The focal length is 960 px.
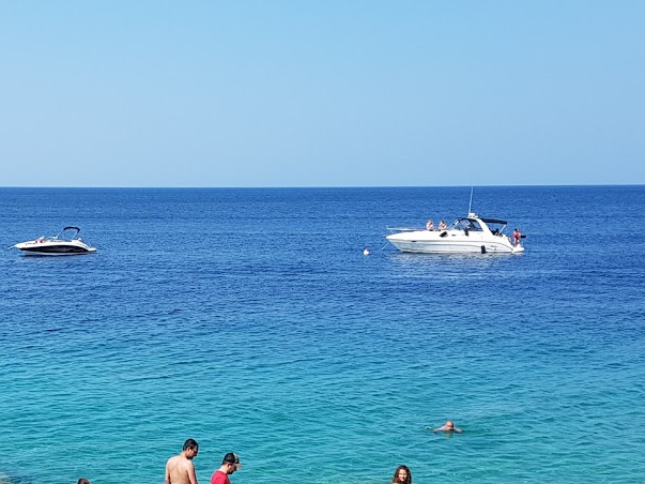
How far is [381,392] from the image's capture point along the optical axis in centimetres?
3165

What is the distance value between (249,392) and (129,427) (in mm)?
5504

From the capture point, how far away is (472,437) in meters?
26.8

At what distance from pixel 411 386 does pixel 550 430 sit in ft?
19.9

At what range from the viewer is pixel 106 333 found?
1624 inches

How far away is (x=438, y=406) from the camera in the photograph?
1184 inches

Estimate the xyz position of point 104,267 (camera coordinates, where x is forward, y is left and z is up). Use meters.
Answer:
(72.95, 16.96, -1.98)

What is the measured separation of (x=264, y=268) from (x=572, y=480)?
2073 inches

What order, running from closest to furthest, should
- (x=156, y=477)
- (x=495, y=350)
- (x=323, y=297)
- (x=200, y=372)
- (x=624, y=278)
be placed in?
(x=156, y=477), (x=200, y=372), (x=495, y=350), (x=323, y=297), (x=624, y=278)

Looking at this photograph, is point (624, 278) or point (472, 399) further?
point (624, 278)

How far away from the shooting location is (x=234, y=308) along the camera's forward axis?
1986 inches

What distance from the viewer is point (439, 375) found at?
34.7m

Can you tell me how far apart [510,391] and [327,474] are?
1106cm

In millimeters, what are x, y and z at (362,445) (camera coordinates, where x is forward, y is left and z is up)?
(25582, -981, -5388)

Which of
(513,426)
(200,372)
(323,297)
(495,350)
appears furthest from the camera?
(323,297)

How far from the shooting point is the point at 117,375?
3272cm

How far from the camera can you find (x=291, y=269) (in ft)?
245

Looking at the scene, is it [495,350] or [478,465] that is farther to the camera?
[495,350]

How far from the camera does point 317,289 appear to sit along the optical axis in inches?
2380

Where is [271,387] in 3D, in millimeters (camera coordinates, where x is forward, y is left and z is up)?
(31716, 1742, -4815)

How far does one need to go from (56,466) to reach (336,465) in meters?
6.96

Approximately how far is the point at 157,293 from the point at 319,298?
9.54 metres

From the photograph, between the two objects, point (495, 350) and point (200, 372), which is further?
point (495, 350)
